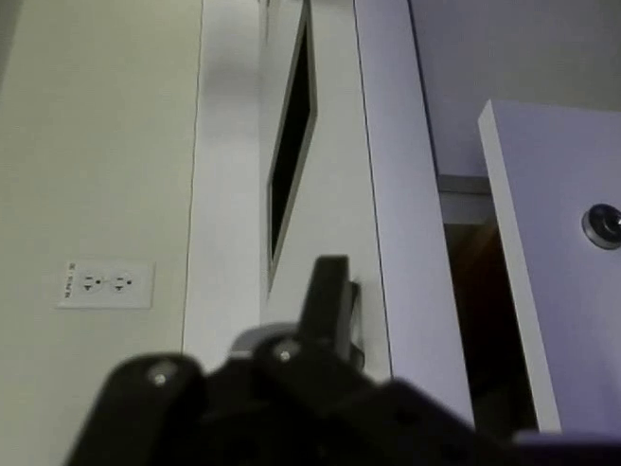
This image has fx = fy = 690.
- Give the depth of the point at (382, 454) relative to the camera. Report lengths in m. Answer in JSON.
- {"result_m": 0.086}
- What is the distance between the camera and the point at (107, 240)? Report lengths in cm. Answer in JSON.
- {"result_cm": 103.0}
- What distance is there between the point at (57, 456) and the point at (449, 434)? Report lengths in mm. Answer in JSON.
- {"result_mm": 892}
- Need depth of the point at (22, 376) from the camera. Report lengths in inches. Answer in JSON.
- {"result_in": 36.4}
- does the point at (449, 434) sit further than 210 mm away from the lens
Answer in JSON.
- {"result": false}
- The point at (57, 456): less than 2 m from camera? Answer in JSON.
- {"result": true}
